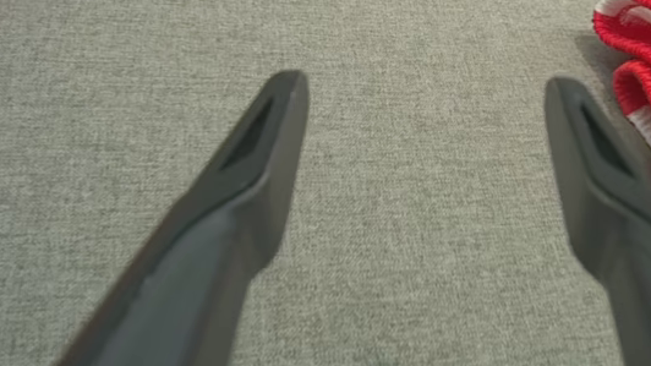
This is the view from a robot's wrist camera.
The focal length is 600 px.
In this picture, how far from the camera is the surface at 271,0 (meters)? 0.232 m
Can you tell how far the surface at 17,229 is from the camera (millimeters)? 176 mm
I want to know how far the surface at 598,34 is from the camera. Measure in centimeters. 23.2 cm
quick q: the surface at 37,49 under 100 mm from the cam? no
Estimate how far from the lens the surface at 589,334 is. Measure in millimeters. 187 mm
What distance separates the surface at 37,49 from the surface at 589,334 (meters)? 0.200 m
